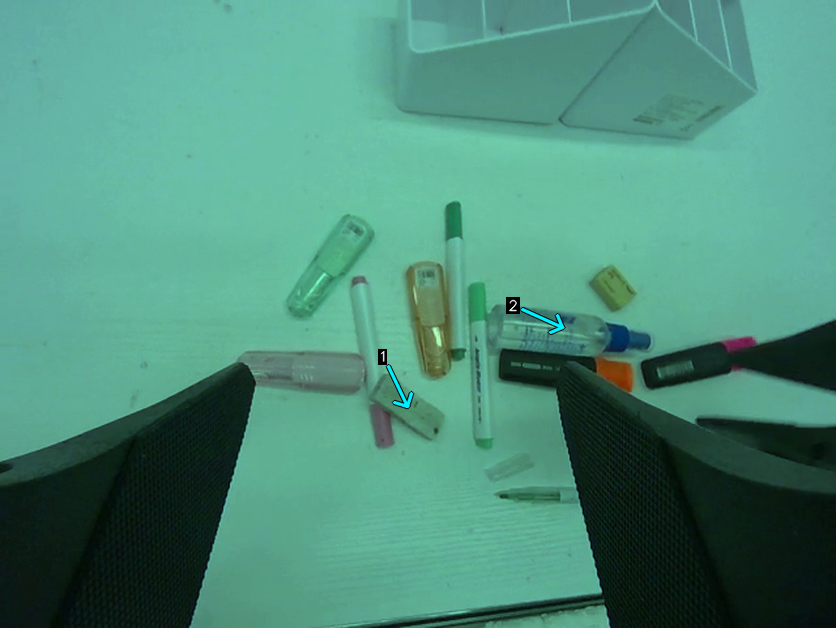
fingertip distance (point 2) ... 25.2 centimeters.
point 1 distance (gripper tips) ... 20.2 centimeters.
